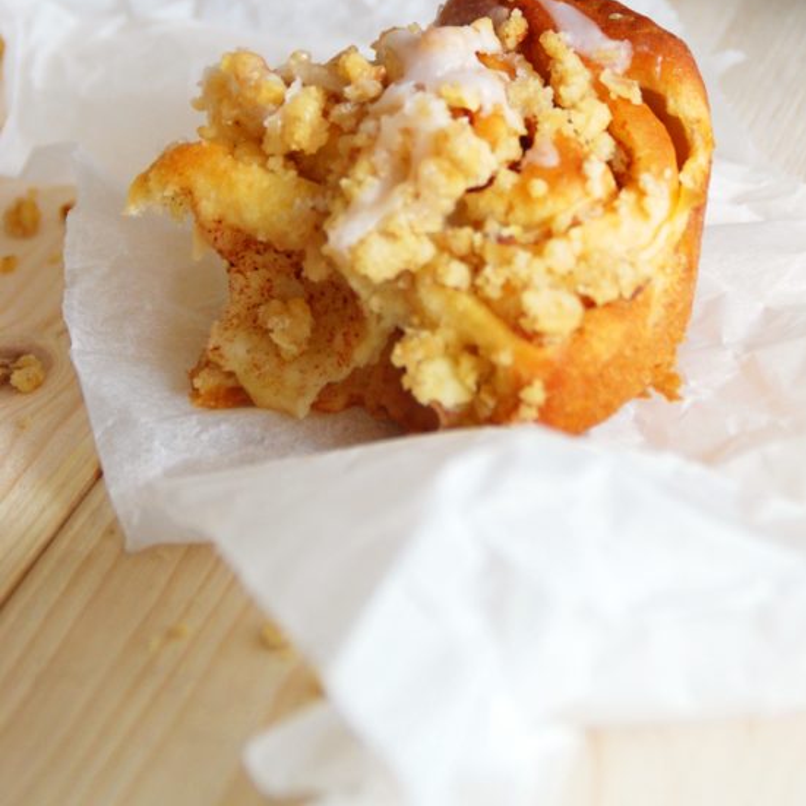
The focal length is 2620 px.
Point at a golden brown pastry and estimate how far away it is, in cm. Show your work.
Position in the image: (452, 211)
Opposite edges: (129, 206), (708, 158)
Apparent size = sqrt((708 - 129)**2 + (206 - 158)**2) = 581 px
True size ~ 8.0 cm
Depth = focal length * true size / apparent size = 2620 * 8.0 / 581 = 36.1 cm
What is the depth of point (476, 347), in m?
0.348
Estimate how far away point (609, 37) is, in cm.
37.5
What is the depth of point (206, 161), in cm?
36.6
